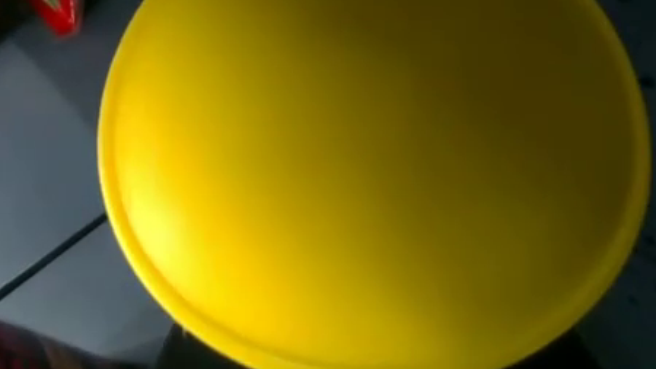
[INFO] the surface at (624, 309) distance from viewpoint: 27.6 centimetres
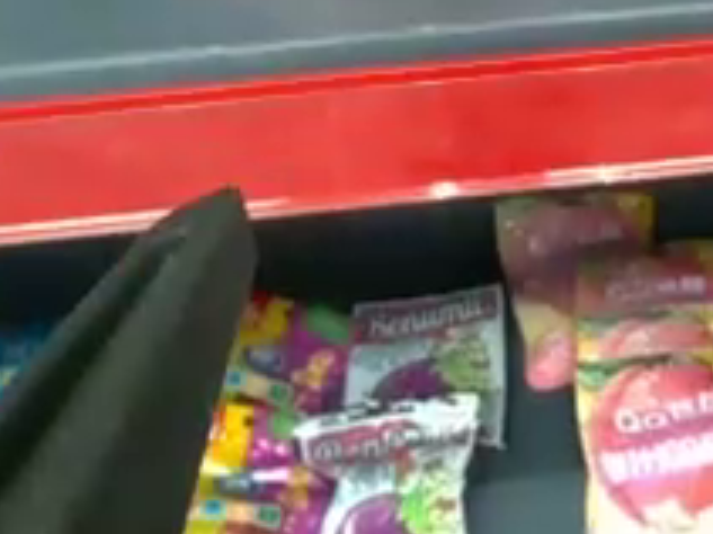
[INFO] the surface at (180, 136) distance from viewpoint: 32.6 centimetres
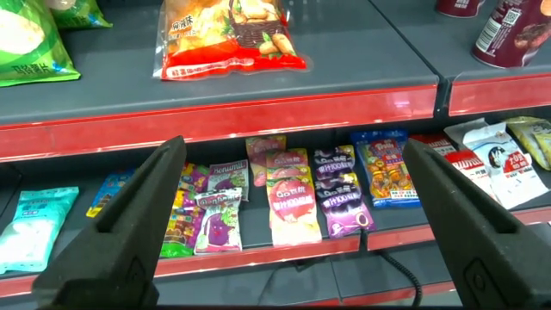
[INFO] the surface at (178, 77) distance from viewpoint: 33.5 centimetres
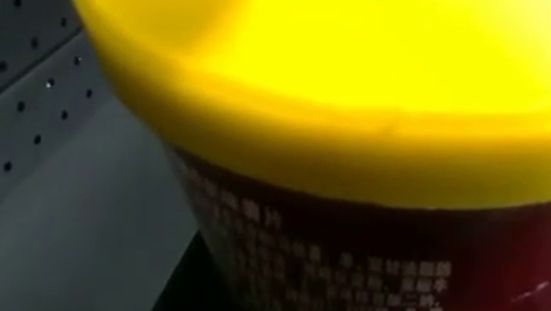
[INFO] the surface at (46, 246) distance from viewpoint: 31.5 centimetres
